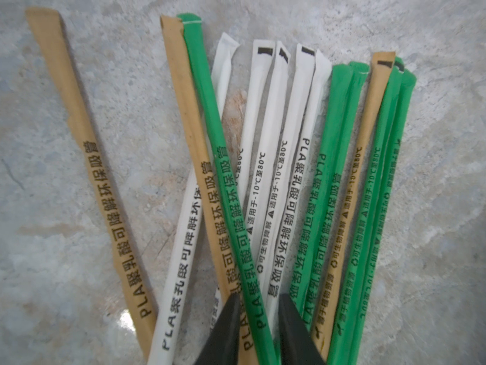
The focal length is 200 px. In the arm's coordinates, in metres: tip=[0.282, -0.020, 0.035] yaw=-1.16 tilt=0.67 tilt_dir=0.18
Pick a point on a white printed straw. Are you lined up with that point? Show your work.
White printed straw: pixel (164, 342)
Going straight down, the gripper lands at: (258, 294)
Error right in the picture ≈ -0.046 m
Error up in the picture ≈ -0.019 m
Picture right, in the arm's axes = (cos(yaw), sin(yaw)) = (cos(-1.16), sin(-1.16)) = (0.399, -0.917)
Picture up, in the arm's axes = (-sin(yaw), cos(yaw)) = (0.917, 0.399)
Move = error right * picture right + error up * picture up = -0.046 * (0.399, -0.917) + (-0.019) * (0.917, 0.399) = (-0.036, 0.035) m
New position = tip + move = (0.282, -0.020) + (-0.036, 0.035) = (0.246, 0.015) m
Length of the move = sqrt((-0.036)^2 + 0.035^2) = 0.050 m
Lined up (within 0.02 m)? 0.050 >= 0.02, so no
